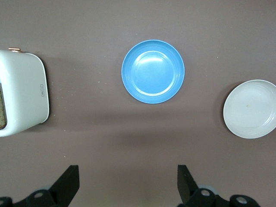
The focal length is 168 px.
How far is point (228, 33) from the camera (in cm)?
52.1
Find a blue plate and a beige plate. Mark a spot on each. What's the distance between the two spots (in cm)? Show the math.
Blue plate: pixel (153, 71), depth ≈ 54.2 cm
Beige plate: pixel (250, 109), depth ≈ 55.2 cm
Gap in the image plane ≈ 34.7 cm
Depth gap = 55.2 - 54.2 = 1.0 cm
Straight-line distance = √(gap in the image plane² + depth gap²) = √(34.7² + 1.0²) = 34.7 cm
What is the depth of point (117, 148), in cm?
59.9
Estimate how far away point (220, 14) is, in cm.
51.2
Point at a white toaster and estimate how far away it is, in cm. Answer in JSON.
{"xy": [21, 99], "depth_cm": 43.5}
